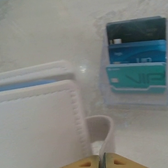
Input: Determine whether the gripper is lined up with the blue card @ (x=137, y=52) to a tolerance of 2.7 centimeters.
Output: No.
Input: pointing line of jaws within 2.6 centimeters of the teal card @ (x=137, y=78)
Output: No.
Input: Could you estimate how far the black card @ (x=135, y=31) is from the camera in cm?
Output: 27.8
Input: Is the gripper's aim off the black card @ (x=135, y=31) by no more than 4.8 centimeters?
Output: No.
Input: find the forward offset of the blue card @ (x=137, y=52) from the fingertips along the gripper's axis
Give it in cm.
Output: 20.7
